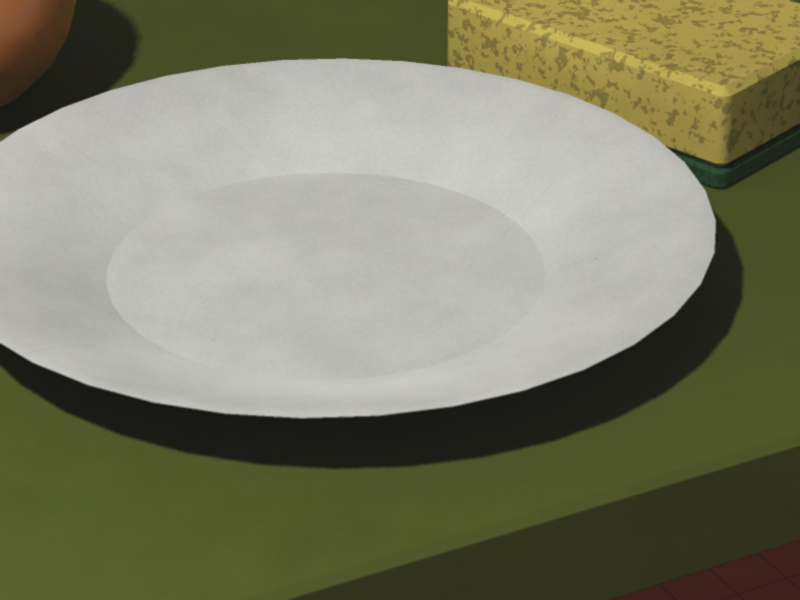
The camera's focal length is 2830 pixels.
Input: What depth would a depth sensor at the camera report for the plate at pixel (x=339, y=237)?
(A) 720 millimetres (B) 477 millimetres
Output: (A) 720 millimetres
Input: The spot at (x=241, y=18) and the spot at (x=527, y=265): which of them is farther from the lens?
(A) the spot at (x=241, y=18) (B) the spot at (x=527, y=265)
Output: (A) the spot at (x=241, y=18)
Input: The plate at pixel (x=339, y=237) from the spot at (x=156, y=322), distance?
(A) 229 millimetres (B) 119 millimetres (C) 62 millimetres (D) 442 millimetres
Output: (C) 62 millimetres
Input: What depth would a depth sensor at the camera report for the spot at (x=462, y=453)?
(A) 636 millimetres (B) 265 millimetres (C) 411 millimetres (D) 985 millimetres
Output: (A) 636 millimetres
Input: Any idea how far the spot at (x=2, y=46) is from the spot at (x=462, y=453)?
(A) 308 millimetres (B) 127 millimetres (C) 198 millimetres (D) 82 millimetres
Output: (C) 198 millimetres
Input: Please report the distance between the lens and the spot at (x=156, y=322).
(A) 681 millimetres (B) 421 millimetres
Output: (A) 681 millimetres
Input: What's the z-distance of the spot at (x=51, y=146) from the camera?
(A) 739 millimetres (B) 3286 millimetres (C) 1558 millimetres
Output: (A) 739 millimetres
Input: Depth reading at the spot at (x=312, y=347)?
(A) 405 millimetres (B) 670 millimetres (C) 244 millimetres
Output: (B) 670 millimetres
